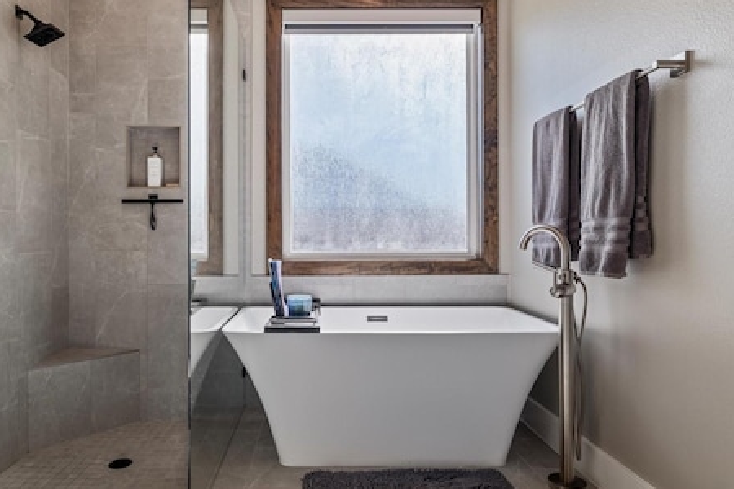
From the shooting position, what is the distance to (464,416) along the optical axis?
2081 millimetres

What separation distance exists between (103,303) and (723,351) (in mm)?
2698

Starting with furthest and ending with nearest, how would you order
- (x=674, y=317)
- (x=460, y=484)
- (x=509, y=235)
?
(x=509, y=235) > (x=460, y=484) > (x=674, y=317)

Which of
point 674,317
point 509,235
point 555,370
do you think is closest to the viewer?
point 674,317

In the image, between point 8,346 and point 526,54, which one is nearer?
point 8,346

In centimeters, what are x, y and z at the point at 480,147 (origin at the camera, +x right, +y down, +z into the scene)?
(65, -57, 293)

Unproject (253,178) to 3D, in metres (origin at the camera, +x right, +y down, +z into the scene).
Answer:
(-0.66, -0.38, 2.73)

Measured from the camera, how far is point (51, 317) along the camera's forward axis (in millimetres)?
2429

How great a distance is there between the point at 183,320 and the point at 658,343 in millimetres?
2227

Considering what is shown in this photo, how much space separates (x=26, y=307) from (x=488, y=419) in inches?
87.0

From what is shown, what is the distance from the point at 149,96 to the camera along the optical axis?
2593 mm

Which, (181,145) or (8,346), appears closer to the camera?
(8,346)

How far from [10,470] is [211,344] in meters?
1.16

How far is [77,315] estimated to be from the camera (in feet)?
8.44

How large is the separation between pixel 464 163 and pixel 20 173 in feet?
7.75

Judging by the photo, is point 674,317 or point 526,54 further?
point 526,54

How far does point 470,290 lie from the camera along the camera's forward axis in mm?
2875

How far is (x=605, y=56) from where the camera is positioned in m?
1.98

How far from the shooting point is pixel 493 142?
2.88m

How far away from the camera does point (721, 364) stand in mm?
1460

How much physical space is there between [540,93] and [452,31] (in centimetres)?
75

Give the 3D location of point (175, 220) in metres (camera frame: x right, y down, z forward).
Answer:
(-1.08, -0.13, 2.64)

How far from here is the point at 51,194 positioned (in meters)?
2.43
